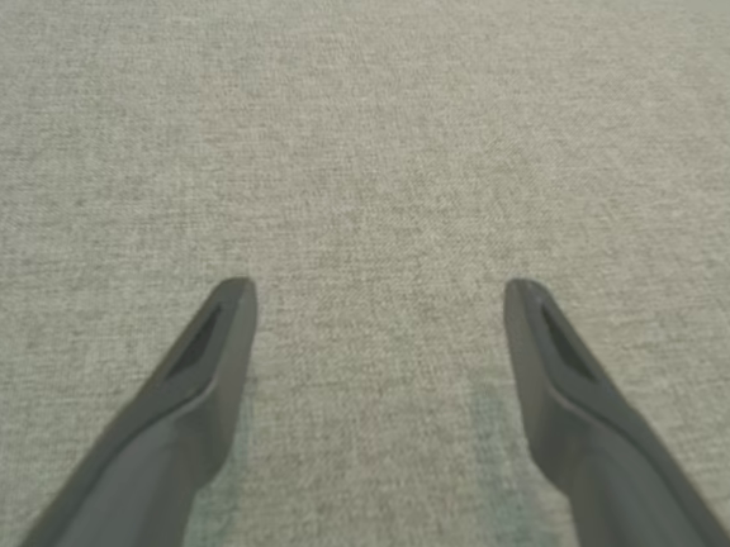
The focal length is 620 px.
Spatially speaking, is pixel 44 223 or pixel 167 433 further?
pixel 44 223

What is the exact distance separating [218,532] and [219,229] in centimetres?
6.6

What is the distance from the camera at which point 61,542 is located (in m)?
0.062

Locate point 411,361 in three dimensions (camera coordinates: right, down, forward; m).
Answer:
(0.009, 0.017, 0.120)

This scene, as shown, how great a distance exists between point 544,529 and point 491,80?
5.58 inches

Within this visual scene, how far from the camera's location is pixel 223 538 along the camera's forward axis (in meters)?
0.096

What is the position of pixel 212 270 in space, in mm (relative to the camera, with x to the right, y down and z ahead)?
(-32, -1, 130)

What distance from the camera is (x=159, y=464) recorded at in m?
0.072

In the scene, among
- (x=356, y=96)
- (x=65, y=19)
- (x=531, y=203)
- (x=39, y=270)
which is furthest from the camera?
(x=65, y=19)

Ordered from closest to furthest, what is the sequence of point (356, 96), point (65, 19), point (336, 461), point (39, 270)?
point (336, 461) < point (39, 270) < point (356, 96) < point (65, 19)

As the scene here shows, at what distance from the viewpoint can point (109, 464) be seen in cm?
7.0

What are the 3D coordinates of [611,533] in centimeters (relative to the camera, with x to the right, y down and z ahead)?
(2.6, 2.8, 6.5)

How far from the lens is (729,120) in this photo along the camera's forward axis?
0.633ft

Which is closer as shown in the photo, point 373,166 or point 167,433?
point 167,433

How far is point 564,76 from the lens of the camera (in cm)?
20.3

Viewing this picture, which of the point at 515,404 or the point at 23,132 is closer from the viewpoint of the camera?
the point at 515,404

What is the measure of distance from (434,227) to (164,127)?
7.7 cm

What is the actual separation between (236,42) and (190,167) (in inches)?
2.70

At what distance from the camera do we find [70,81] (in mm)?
175

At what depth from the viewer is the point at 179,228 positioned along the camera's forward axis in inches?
5.42

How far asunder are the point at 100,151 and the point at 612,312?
12.8 cm

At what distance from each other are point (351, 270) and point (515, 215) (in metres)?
0.045

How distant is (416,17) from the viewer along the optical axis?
229 millimetres
